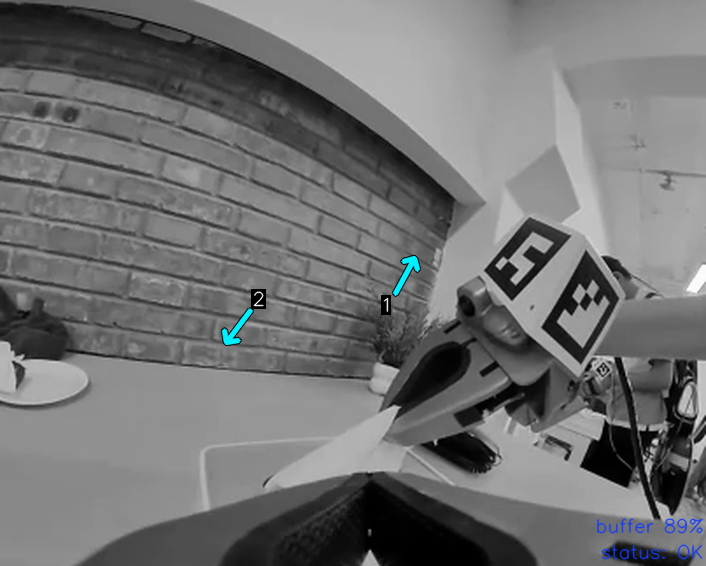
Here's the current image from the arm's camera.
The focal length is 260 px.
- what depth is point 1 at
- roughly 0.869 metres
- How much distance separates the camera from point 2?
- roughly 0.547 metres
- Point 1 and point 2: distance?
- roughly 0.615 metres
